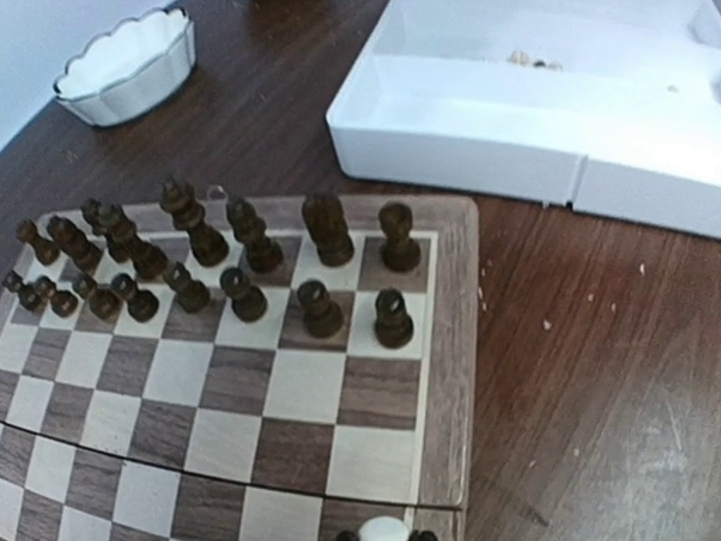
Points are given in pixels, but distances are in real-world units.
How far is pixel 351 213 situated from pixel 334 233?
0.04 meters

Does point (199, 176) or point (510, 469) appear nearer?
point (510, 469)

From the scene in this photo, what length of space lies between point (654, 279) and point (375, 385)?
0.15 metres

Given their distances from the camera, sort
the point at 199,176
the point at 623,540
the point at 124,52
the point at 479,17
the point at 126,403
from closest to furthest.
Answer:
the point at 623,540 < the point at 126,403 < the point at 199,176 < the point at 479,17 < the point at 124,52

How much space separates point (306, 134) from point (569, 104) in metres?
0.17

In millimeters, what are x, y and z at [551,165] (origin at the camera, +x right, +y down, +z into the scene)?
(95, -54, 222)

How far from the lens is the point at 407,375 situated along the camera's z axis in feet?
0.59

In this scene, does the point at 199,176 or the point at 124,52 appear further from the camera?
the point at 124,52

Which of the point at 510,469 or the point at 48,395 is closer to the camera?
the point at 510,469

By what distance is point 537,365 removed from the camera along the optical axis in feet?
0.65

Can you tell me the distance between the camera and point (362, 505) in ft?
0.51

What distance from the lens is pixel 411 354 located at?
186mm

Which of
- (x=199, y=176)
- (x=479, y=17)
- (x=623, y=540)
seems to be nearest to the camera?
(x=623, y=540)

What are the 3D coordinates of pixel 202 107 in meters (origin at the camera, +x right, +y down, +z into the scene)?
(-0.127, -0.131, 0.352)

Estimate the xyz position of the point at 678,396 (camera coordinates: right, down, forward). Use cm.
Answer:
(14.5, 5.5, 17.8)

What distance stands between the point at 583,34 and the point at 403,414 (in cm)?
30.6

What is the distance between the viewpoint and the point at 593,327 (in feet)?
0.67

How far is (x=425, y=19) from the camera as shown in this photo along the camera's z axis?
14.48 inches

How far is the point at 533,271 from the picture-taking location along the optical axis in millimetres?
226

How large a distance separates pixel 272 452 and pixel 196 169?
0.21 meters

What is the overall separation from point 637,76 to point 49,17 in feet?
1.95

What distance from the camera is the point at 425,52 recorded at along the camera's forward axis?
0.34 metres

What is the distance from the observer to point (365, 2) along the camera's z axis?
411 mm
